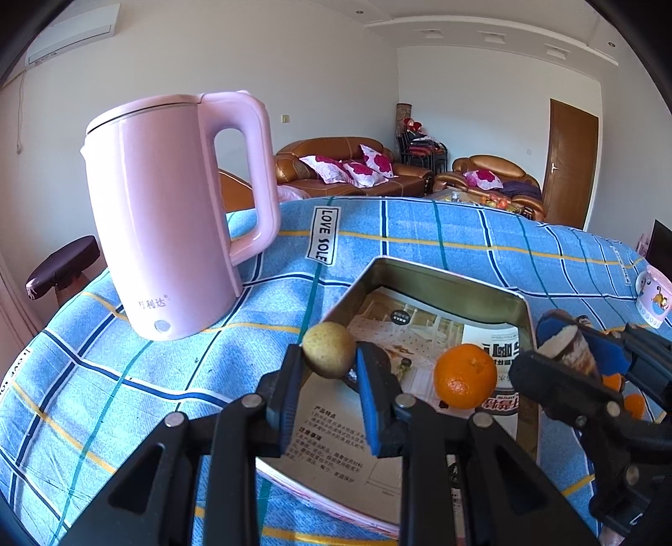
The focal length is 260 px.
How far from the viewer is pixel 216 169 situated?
0.655 feet

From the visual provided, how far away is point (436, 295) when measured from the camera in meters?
0.227

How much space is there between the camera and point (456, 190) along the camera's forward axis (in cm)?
228.5

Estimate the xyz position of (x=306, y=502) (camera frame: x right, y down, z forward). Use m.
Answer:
(-0.012, 0.116, 0.102)

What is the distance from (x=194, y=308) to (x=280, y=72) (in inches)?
108.64

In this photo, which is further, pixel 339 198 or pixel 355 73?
pixel 355 73

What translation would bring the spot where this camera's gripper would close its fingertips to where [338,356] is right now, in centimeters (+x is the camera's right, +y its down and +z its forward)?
(0.4, -0.5, -2.1)

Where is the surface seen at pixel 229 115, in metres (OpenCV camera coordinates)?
(-0.083, -0.144, 0.169)

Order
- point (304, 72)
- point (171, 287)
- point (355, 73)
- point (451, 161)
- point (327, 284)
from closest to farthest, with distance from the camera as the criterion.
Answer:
point (171, 287)
point (327, 284)
point (304, 72)
point (355, 73)
point (451, 161)

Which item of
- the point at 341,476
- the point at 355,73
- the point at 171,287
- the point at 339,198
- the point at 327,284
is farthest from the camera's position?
the point at 355,73

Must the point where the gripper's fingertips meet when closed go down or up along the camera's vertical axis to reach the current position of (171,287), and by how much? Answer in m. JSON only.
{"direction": "up", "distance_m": 0.035}

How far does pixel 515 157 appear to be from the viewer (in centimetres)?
272.3

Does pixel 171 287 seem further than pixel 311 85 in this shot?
No

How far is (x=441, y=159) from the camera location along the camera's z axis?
10.844ft

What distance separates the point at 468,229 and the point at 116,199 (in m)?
0.405

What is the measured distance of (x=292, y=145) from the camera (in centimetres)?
226.8

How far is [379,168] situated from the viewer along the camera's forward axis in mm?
2651

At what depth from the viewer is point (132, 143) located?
0.125 meters

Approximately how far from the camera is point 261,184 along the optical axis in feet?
0.694

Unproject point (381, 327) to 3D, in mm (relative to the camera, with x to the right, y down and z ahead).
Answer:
(45, 35, 218)

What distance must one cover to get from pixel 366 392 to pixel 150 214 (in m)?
0.195

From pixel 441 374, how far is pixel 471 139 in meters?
4.298

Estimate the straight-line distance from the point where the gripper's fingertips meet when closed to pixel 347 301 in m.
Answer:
0.070

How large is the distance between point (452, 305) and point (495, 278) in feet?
0.357

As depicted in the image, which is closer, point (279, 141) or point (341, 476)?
point (341, 476)

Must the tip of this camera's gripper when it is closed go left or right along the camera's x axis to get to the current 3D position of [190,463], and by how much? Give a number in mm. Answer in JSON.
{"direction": "left", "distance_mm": 40}

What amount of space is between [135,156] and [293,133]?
268.2 cm
